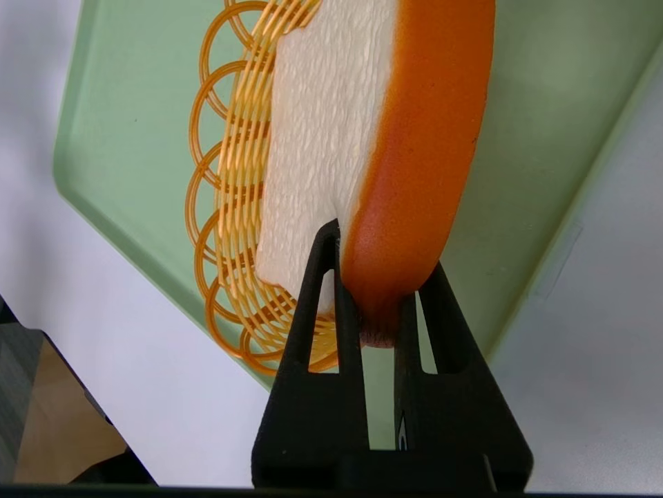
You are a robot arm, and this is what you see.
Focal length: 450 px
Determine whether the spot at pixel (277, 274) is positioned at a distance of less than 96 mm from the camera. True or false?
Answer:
false
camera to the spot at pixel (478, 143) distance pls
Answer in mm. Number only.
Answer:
183
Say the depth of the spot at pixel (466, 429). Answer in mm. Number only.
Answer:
71
